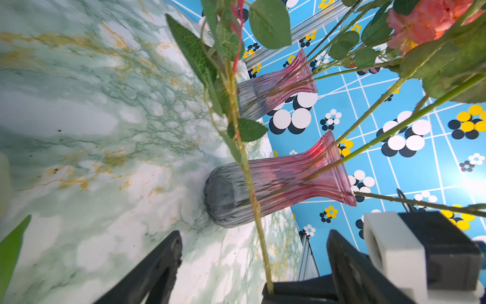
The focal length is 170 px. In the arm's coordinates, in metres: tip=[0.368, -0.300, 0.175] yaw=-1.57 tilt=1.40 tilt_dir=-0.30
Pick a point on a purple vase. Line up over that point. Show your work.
Purple vase: pixel (279, 174)
Where the gripper would land: (100, 267)
Error right in the image ≈ 0.115 m
Error up in the image ≈ 0.111 m
Image right, in the arm's axes = (cos(yaw), sin(yaw)) = (cos(-1.57), sin(-1.57)) = (0.001, -1.000)
Image up, in the arm's axes = (-sin(yaw), cos(yaw)) = (1.000, 0.001)
Move = error right × image right + error up × image up = 0.115 × (0.001, -1.000) + 0.111 × (1.000, 0.001) = (0.111, -0.115) m
Target = tip + move = (0.368, -0.300) + (0.111, -0.115) = (0.479, -0.415) m
Length of the move = √(0.111² + (-0.115)²) = 0.160 m
Already lined up (within 0.02 m)? 0.160 ≥ 0.02, so no
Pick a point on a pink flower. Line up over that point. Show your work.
Pink flower: pixel (419, 27)
Where the gripper would land: (100, 267)
Error right in the image ≈ 0.069 m
Error up in the image ≈ 0.212 m
Image right, in the arm's axes = (cos(yaw), sin(yaw)) = (cos(-1.57), sin(-1.57)) = (0.001, -1.000)
Image up, in the arm's axes = (-sin(yaw), cos(yaw)) = (1.000, 0.001)
Move = error right × image right + error up × image up = 0.069 × (0.001, -1.000) + 0.212 × (1.000, 0.001) = (0.212, -0.069) m
Target = tip + move = (0.368, -0.300) + (0.212, -0.069) = (0.580, -0.369) m
Length of the move = √(0.212² + (-0.069)²) = 0.223 m
Already lined up (within 0.02 m)? 0.223 ≥ 0.02, so no
